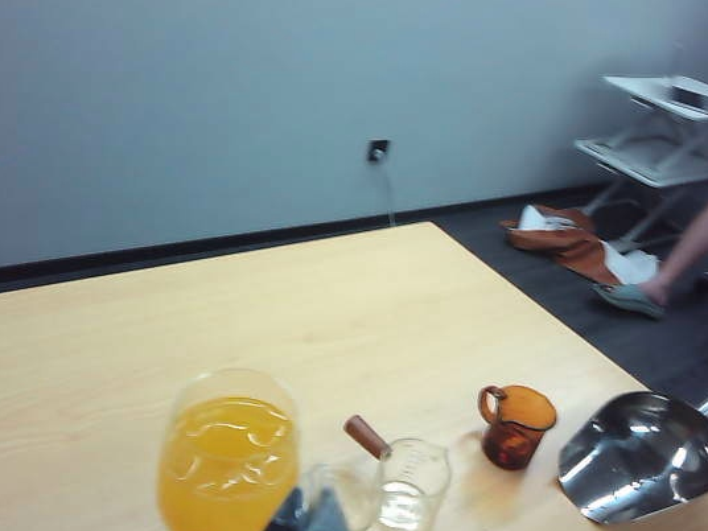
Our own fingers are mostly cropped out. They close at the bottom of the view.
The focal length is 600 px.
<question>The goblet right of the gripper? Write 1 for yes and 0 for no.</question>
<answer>0</answer>
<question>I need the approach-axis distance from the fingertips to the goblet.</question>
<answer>5.7 inches.</answer>
